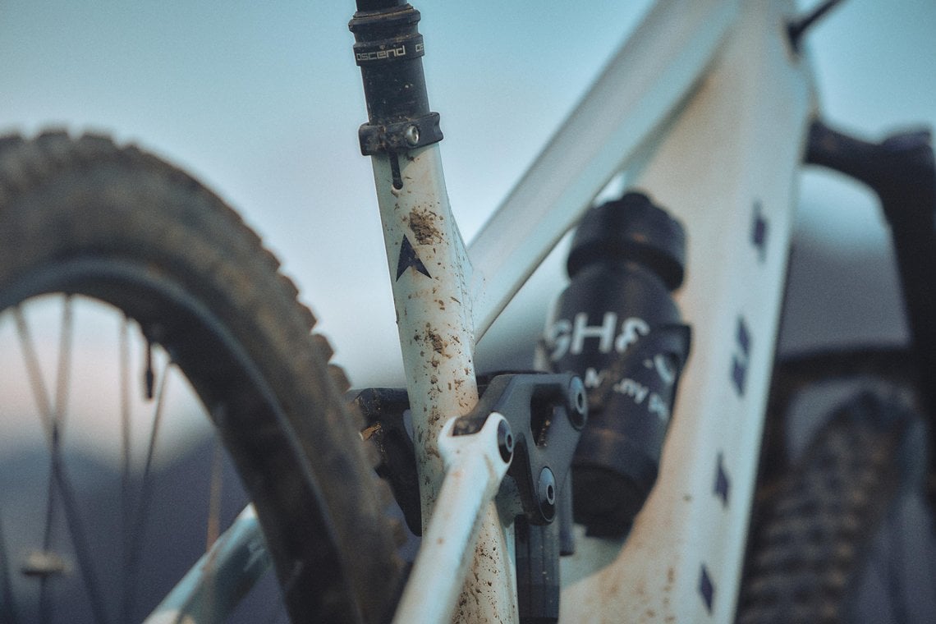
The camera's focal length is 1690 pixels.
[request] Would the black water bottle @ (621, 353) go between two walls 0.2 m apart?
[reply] yes
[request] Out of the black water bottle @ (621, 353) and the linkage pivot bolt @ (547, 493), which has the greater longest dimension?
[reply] black water bottle
